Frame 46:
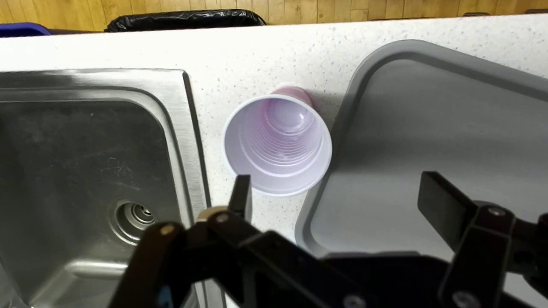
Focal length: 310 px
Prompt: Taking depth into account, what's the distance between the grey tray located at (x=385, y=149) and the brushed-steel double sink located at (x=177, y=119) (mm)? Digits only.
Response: 255

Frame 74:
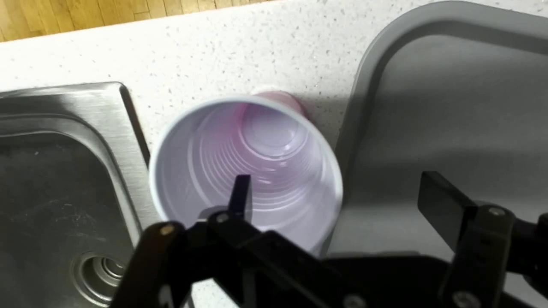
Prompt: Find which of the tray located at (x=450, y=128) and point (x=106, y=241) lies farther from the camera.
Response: point (x=106, y=241)

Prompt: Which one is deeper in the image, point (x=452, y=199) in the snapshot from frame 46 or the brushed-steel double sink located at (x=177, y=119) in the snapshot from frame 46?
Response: brushed-steel double sink located at (x=177, y=119) in the snapshot from frame 46

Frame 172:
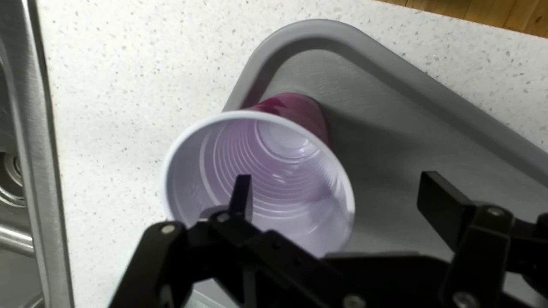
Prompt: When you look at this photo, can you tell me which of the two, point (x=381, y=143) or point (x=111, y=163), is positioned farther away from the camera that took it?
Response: point (x=111, y=163)

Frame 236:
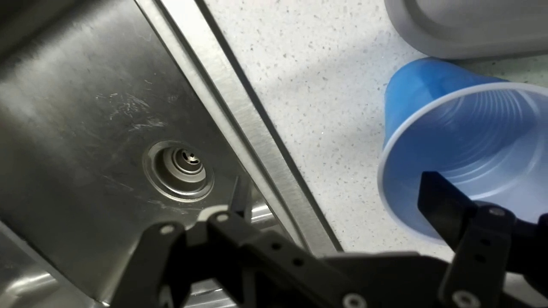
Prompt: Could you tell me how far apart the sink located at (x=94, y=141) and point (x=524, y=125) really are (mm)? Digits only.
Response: 526

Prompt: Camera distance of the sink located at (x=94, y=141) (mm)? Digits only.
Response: 488

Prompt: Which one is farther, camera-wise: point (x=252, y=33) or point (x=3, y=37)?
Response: point (x=3, y=37)

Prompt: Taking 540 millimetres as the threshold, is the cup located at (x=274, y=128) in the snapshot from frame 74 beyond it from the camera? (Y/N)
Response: N.

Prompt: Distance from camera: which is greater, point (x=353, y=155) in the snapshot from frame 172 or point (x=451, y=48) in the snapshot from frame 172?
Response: point (x=353, y=155) in the snapshot from frame 172

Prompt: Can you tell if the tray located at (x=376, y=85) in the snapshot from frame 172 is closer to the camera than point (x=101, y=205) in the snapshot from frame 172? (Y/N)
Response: Y.

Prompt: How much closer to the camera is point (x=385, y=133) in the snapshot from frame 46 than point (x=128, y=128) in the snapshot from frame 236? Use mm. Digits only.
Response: 110

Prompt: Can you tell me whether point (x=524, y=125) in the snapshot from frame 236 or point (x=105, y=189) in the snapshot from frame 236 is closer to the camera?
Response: point (x=524, y=125) in the snapshot from frame 236

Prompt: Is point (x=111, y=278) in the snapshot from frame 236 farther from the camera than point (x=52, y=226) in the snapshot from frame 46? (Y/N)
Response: N.

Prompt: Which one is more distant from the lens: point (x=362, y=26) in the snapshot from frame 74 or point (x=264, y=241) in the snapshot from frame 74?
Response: point (x=362, y=26) in the snapshot from frame 74

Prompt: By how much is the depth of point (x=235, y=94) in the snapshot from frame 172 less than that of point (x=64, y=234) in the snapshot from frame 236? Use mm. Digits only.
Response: 251

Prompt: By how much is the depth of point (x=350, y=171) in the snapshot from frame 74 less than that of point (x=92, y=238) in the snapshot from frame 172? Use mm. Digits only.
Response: 91

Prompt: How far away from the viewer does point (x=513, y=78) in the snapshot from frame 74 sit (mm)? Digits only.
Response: 224

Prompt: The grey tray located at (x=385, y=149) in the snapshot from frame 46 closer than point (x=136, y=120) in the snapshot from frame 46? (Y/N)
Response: Y.

